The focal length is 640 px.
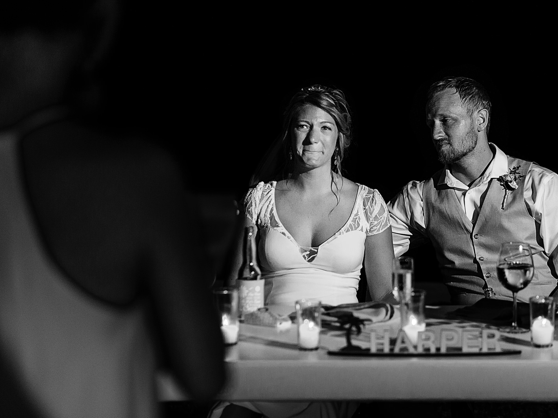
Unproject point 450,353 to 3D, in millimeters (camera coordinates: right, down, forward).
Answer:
(376, 319, 1407)

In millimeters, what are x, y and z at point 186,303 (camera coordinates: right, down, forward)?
(-100, 103, 701)

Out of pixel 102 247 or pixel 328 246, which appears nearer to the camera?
pixel 102 247

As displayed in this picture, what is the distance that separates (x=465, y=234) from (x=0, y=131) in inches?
95.4

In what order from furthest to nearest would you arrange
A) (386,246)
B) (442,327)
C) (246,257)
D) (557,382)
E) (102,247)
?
(386,246) → (246,257) → (442,327) → (557,382) → (102,247)

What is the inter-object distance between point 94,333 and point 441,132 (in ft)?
8.26

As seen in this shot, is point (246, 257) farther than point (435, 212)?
No

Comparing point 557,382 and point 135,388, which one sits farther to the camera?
point 557,382

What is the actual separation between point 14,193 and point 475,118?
2645mm

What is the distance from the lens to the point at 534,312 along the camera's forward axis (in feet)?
5.06

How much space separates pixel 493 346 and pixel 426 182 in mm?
1658

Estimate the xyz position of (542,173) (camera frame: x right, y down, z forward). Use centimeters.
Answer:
(116, -16, 281)

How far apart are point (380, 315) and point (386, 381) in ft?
1.52

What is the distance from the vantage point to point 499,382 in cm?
135

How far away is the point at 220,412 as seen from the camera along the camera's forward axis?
203cm

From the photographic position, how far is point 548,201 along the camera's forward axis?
2748mm

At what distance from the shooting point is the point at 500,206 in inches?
111

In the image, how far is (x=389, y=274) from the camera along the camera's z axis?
2.61 metres

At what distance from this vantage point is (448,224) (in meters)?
2.88

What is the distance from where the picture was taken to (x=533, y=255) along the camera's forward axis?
9.06 ft

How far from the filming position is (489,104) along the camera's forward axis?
3100 mm

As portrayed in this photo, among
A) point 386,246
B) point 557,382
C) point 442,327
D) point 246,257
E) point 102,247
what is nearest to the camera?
point 102,247

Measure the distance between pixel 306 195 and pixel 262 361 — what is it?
145 cm
